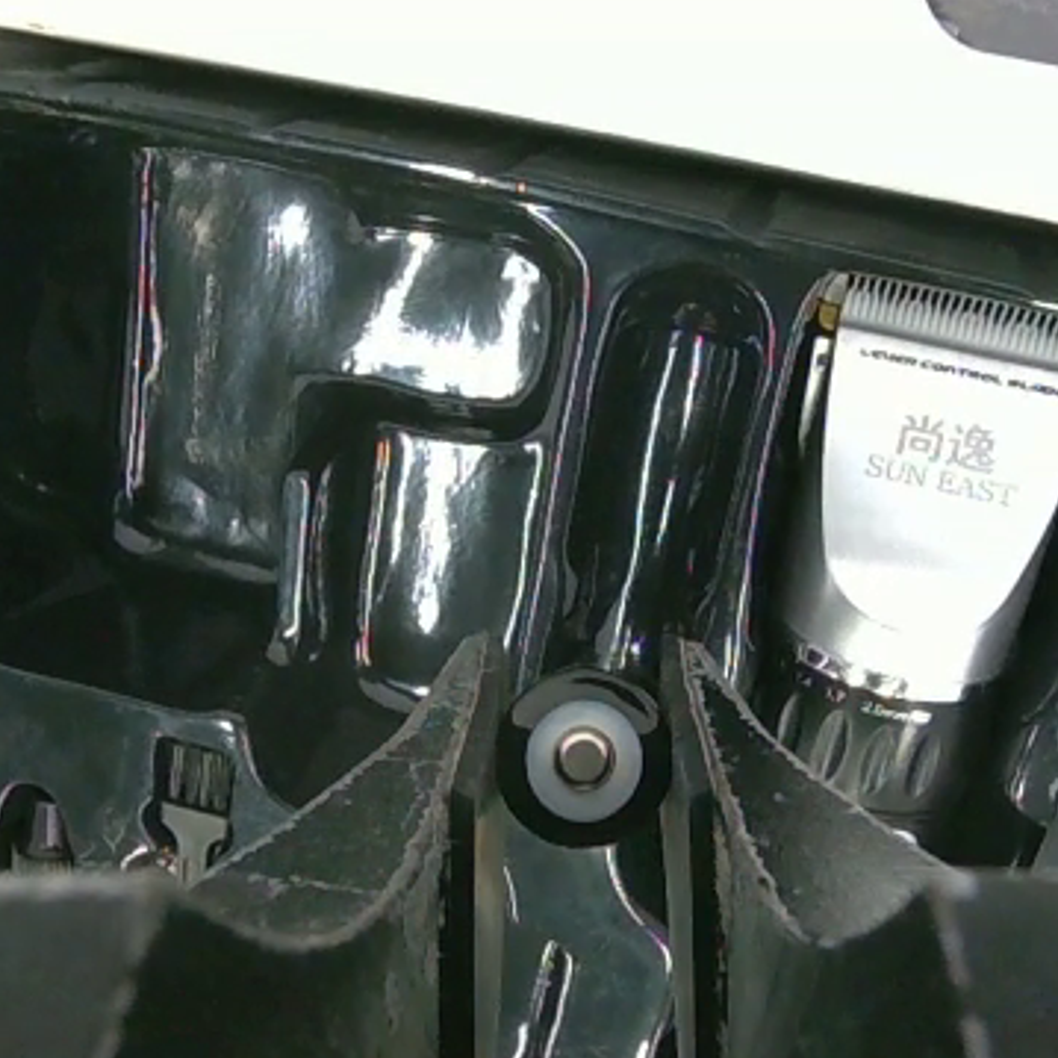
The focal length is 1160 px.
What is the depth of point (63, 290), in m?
0.200
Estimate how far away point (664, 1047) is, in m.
0.201
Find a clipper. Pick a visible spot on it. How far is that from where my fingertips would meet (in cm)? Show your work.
Where the fingertips would meet: pixel (589, 665), depth ≈ 14.9 cm
Clipper: pixel (953, 399), depth ≈ 16.9 cm
Ahead = object depth − fingertip depth = 16.9 − 14.9 = 2.0 cm
Right of the fingertips ≈ 5.3 cm
Down from the fingertips ≈ -3.6 cm
Distance = √(ahead² + right² + down²) = √(2.0² + 5.3² + (-3.6)²) = 6.7 cm
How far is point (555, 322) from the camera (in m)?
0.206
